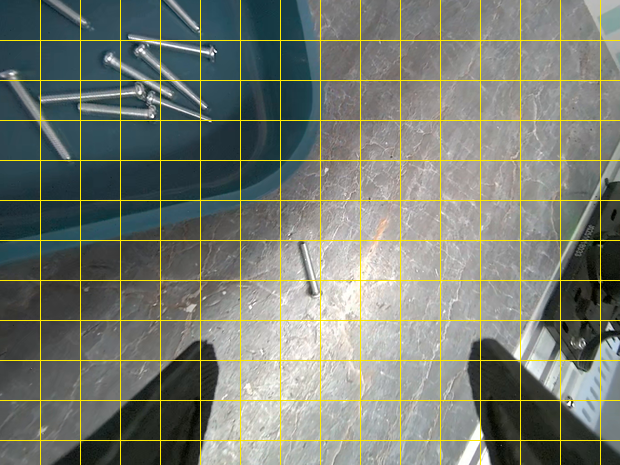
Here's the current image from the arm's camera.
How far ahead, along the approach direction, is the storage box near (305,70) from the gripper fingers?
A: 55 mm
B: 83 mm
B
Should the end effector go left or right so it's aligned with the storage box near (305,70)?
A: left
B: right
A
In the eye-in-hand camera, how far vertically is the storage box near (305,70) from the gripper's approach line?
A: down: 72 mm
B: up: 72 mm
B
